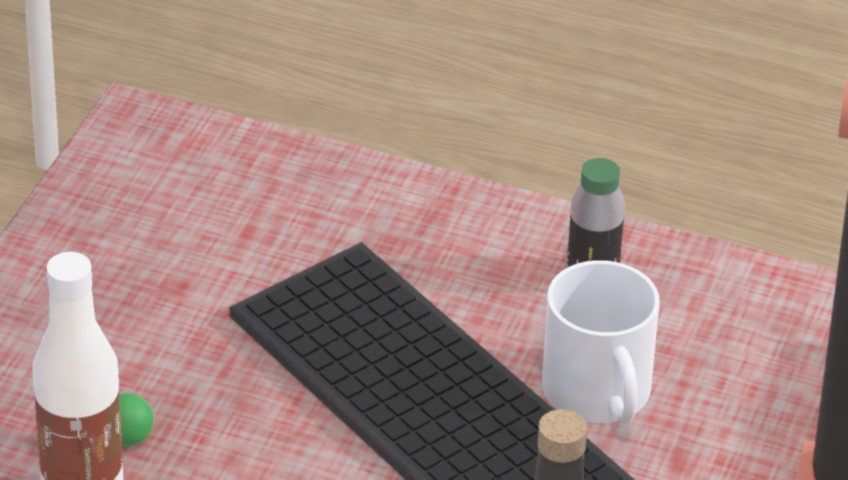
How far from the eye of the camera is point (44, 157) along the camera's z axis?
3901 millimetres

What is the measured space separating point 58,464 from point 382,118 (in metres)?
1.692

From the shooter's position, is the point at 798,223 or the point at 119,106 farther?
the point at 798,223

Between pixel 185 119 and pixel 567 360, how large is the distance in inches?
18.32

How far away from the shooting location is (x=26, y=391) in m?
2.502

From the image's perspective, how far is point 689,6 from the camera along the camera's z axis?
418.9cm

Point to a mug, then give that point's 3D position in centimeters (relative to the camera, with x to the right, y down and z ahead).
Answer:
(600, 341), at (13.1, 7.5, 243.6)

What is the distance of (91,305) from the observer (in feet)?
7.488

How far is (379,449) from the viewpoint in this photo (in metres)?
2.452

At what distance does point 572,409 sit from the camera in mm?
2489

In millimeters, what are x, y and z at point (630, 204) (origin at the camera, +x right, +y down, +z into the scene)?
(245, -42, 3892)

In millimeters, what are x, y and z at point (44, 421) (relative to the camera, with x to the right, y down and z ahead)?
(-269, 129, 2332)

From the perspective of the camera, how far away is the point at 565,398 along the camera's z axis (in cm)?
248.7

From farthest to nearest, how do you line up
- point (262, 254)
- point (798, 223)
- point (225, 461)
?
point (798, 223)
point (262, 254)
point (225, 461)

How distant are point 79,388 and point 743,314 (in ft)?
1.878

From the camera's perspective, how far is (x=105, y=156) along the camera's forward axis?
8.906 feet

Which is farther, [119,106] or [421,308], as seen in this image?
[119,106]

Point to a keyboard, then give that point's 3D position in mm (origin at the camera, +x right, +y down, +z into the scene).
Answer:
[403, 373], at (-16, 102, 2503)

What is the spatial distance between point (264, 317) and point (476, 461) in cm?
22.4
